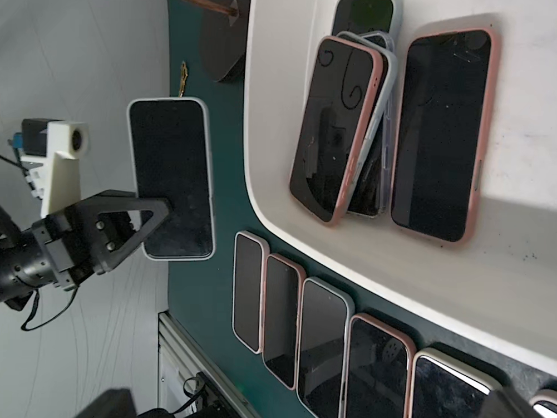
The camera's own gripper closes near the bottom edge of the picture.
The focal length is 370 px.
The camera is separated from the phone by 35 centimetres.
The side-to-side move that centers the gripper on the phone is 12 centimetres left.
